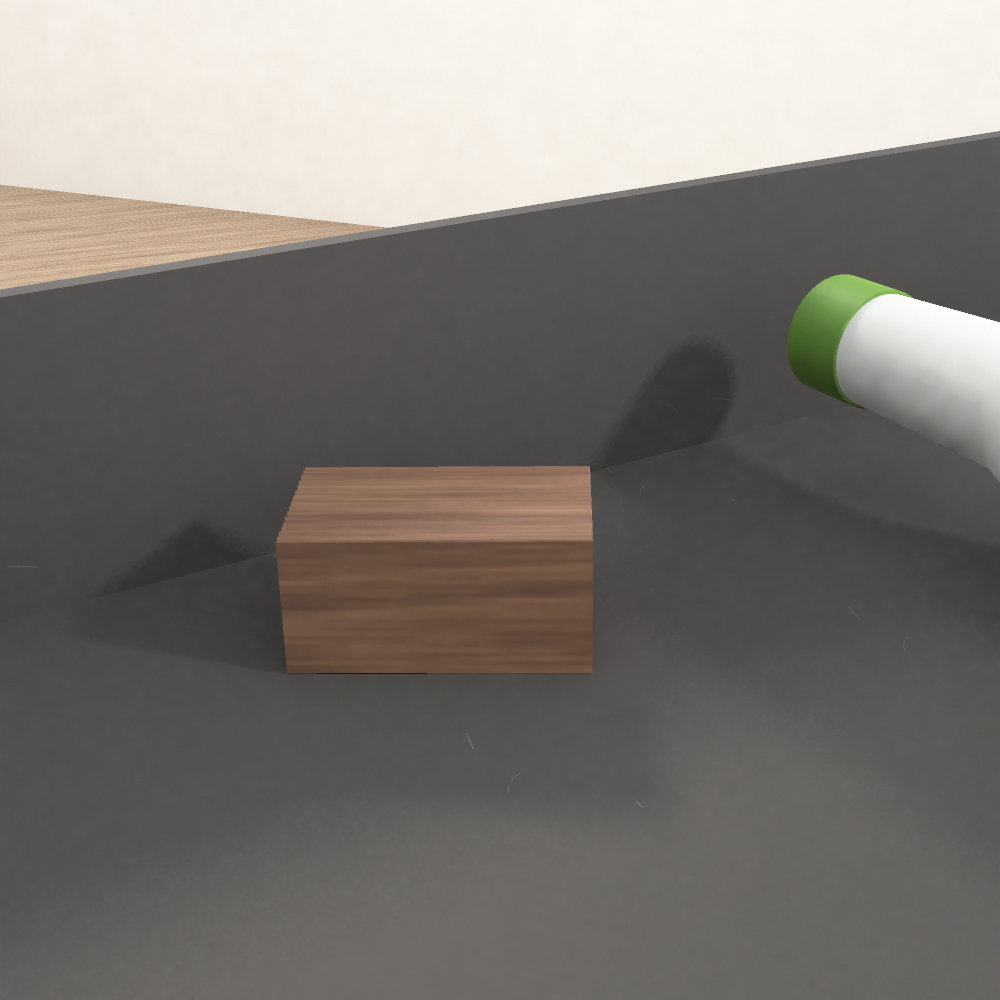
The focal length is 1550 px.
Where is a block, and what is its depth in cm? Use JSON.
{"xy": [438, 571], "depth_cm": 30.5}
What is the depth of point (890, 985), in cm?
23.0
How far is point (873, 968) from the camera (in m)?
0.233
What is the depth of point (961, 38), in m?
2.732
